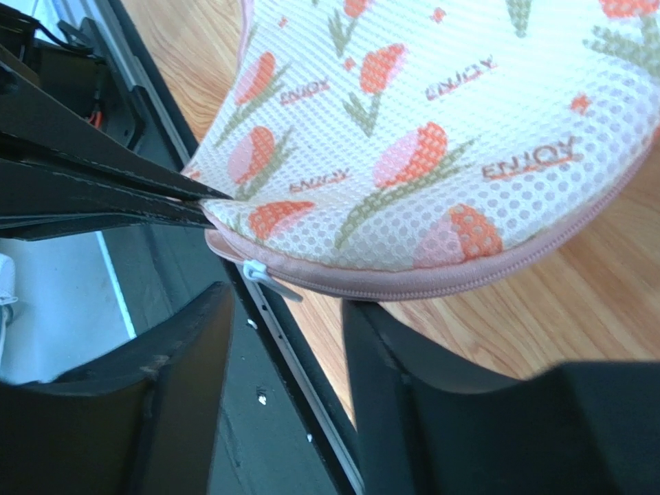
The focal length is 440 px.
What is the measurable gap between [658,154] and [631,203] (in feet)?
0.055

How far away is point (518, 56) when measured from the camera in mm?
139

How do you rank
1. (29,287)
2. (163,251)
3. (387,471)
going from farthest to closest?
1. (29,287)
2. (163,251)
3. (387,471)

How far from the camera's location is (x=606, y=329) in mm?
157

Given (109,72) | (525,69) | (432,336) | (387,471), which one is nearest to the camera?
(387,471)

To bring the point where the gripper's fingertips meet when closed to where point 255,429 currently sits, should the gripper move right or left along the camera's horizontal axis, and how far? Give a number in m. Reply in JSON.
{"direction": "left", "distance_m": 0.028}

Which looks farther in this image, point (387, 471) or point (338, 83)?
point (338, 83)

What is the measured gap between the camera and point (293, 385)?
0.795 feet

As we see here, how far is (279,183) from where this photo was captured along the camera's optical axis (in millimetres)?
167

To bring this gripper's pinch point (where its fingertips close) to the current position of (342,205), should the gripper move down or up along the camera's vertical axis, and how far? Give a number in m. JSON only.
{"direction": "up", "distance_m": 0.029}

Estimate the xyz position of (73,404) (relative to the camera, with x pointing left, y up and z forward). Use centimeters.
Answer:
(2.6, -1.6, 4.3)

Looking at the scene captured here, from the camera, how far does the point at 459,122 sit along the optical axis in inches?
5.49

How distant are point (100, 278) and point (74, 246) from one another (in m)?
0.074

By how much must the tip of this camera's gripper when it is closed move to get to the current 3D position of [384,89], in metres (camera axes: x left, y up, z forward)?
(-0.035, 0.074, 0.013)

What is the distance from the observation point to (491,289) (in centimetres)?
18.0

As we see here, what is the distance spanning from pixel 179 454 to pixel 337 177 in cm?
10.2

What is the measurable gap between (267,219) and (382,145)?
0.157 ft

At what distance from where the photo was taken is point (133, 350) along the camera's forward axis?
0.286 feet

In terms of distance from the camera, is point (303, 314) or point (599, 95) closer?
point (599, 95)

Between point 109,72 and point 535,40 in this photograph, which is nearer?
point 535,40

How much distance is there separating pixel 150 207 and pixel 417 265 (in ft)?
0.266

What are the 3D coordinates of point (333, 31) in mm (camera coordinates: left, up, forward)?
(-1, 90, 184)

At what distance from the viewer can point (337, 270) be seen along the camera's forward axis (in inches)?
4.84

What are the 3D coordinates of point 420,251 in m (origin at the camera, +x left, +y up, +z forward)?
(-0.023, -0.001, 0.116)

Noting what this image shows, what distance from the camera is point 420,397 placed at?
63mm

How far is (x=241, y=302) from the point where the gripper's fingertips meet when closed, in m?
0.130
